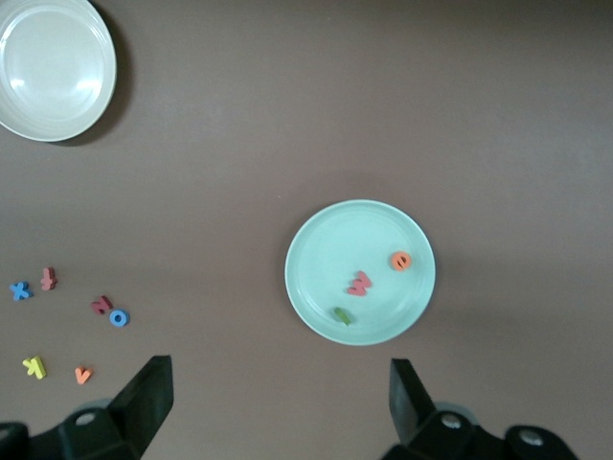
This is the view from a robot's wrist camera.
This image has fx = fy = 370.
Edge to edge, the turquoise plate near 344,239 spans 8 inches.
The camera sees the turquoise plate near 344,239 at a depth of 20 inches.
